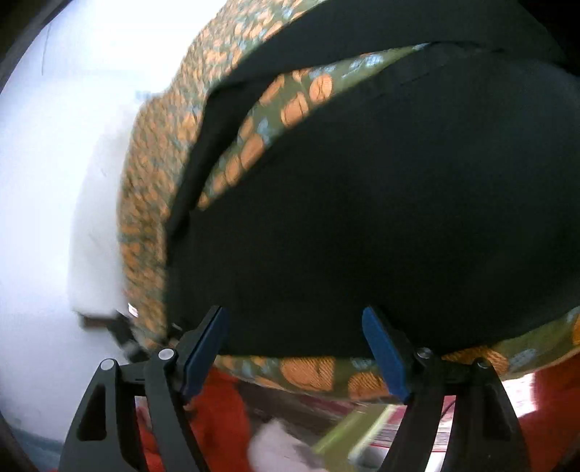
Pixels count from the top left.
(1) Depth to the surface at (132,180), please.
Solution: Approx. 92.5 cm.
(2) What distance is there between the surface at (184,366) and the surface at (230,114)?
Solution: Approx. 29.1 cm.
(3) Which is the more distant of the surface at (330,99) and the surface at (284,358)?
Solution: The surface at (284,358).
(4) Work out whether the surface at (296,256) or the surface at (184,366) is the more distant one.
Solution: The surface at (296,256).
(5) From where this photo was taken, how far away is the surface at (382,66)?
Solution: Approx. 9.7 cm.
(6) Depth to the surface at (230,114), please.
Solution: Approx. 24.9 cm.
